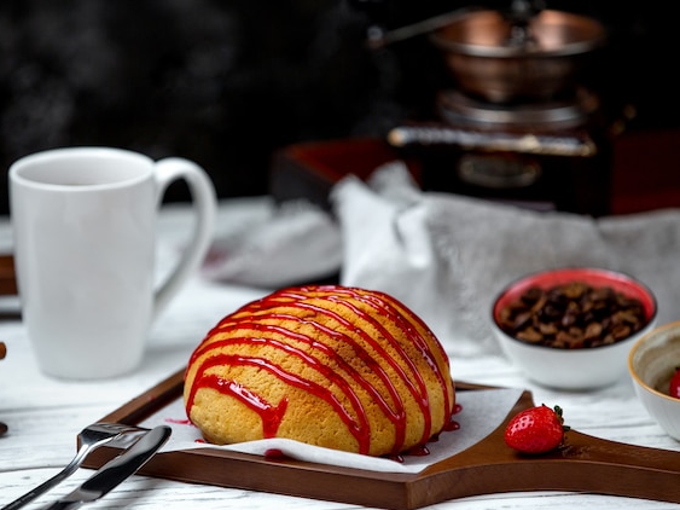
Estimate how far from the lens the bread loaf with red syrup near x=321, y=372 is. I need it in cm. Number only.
88
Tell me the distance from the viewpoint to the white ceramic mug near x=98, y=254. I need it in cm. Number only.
98
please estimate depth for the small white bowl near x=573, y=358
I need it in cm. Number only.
97
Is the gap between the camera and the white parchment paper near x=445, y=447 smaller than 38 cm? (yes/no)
no
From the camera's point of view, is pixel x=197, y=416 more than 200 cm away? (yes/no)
no
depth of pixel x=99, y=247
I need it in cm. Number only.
98
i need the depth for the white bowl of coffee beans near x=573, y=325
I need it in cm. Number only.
99
